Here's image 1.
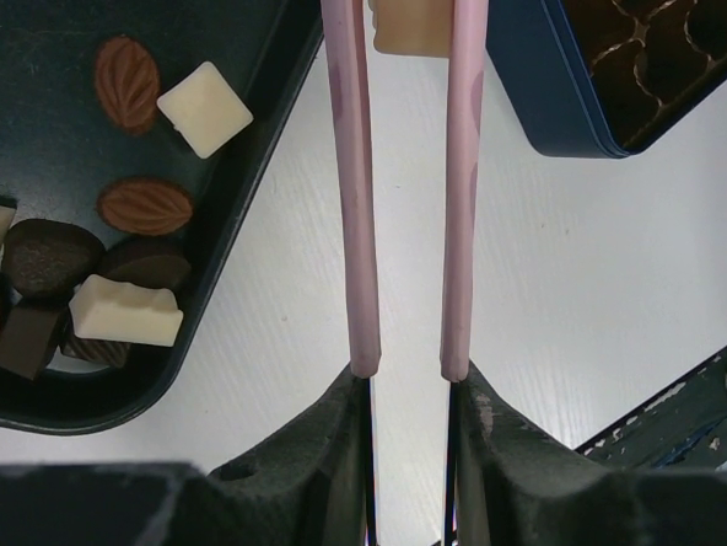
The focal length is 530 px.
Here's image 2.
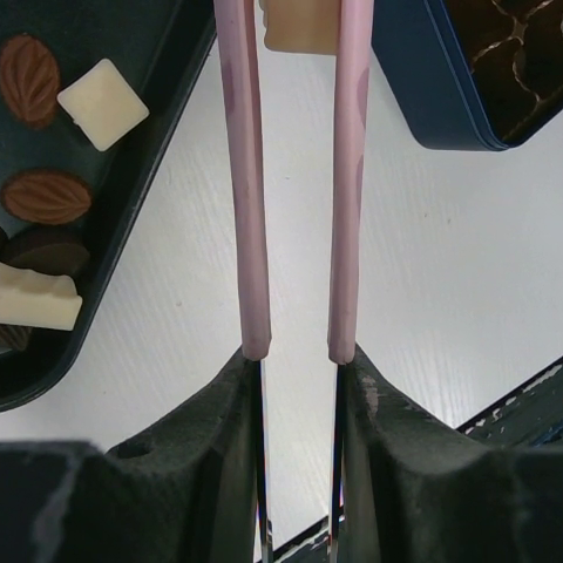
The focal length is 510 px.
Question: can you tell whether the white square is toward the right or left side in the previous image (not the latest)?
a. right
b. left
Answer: b

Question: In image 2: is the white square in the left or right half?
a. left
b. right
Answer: a

